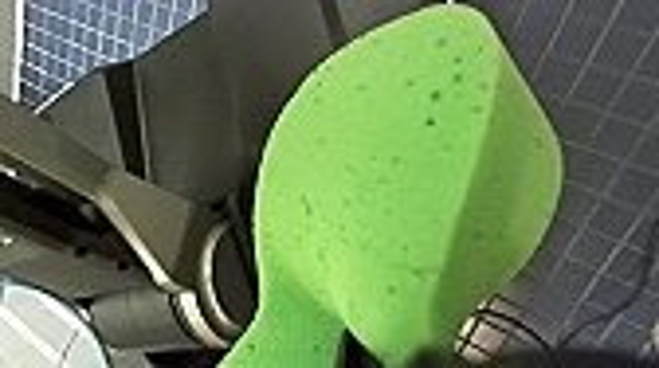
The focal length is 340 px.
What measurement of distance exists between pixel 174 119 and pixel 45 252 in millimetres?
257

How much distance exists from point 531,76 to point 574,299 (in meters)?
0.333

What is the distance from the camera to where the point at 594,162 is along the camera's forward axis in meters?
0.457

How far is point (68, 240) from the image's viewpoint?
25.1cm

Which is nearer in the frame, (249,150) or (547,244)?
(249,150)

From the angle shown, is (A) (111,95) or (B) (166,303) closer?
(B) (166,303)

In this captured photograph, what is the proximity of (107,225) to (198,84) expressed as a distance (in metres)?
0.242

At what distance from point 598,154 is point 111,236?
57.2cm

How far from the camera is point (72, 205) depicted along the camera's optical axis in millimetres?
257

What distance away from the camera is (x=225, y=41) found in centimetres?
37.5

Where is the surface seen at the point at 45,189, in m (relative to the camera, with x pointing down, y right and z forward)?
(0.002, -0.202, 0.250)

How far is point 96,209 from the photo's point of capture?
25.9 cm

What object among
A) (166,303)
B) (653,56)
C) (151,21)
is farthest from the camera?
(151,21)

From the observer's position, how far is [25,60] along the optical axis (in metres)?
0.965

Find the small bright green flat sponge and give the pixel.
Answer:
(394, 185)

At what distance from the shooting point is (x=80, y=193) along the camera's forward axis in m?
0.250

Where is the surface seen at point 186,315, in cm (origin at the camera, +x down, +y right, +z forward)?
(11.2, -11.7, 29.9)

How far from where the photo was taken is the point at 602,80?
1.434 feet
